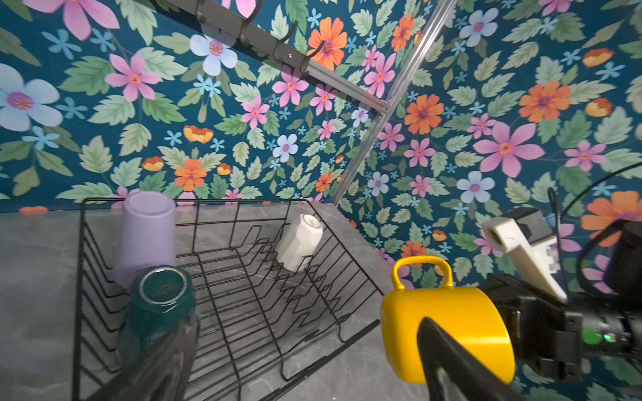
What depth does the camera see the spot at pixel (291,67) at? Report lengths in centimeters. 53.9 centimeters
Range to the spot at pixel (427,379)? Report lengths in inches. 3.4 inches
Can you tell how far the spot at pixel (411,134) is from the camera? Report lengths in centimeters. 76.4 centimeters
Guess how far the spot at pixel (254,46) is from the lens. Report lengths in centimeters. 42.6 centimeters
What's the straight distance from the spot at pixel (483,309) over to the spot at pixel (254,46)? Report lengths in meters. 0.504 meters
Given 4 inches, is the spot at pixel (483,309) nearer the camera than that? no
